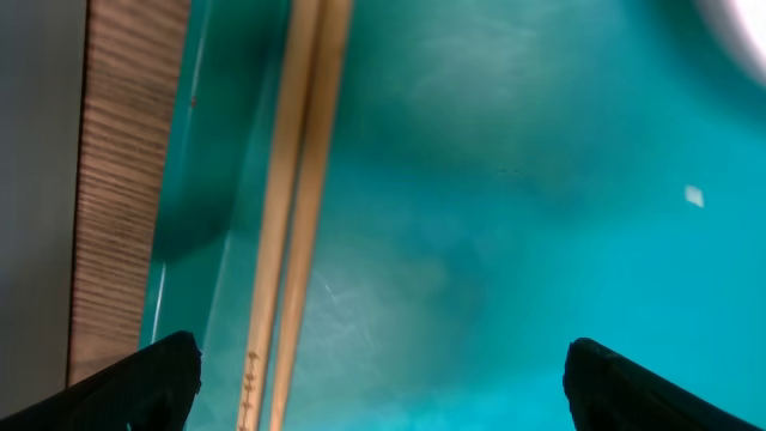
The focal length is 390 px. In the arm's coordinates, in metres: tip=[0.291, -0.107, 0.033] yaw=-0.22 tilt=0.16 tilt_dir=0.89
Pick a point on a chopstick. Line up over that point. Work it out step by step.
Chopstick: at (293, 299)
Going straight down, the gripper lands at: (373, 278)
Gap right in the picture: about -0.027 m
Gap up in the picture: about -0.007 m
Picture right, in the arm's axes = (cos(yaw), sin(yaw)) = (cos(-0.22), sin(-0.22)) = (0.976, -0.218)
Picture up, in the arm's axes = (-sin(yaw), cos(yaw)) = (0.218, 0.976)
Move = gap right * picture right + gap up * picture up = -0.027 * (0.976, -0.218) + (-0.007) * (0.218, 0.976) = (-0.028, -0.001) m
New position = tip + move = (0.291, -0.107) + (-0.028, -0.001) = (0.263, -0.108) m
Length of the move = sqrt((-0.028)^2 + (-0.001)^2) = 0.028 m
Already lined up (within 0.02 m)? 0.028 >= 0.02, so no
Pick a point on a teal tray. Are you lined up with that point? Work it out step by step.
Teal tray: at (546, 119)
Going straight down, the gripper lands at: (373, 278)
Gap right in the picture: about 0.054 m
Gap up in the picture: about 0.054 m
Picture right, in the arm's axes = (cos(yaw), sin(yaw)) = (cos(-0.22), sin(-0.22)) = (0.976, -0.218)
Picture up, in the arm's axes = (-sin(yaw), cos(yaw)) = (0.218, 0.976)
Move = gap right * picture right + gap up * picture up = 0.054 * (0.976, -0.218) + 0.054 * (0.218, 0.976) = (0.064, 0.041) m
New position = tip + move = (0.291, -0.107) + (0.064, 0.041) = (0.355, -0.066) m
Length of the move = sqrt(0.064^2 + 0.041^2) = 0.076 m
Lined up (within 0.02 m)? 0.076 >= 0.02, so no
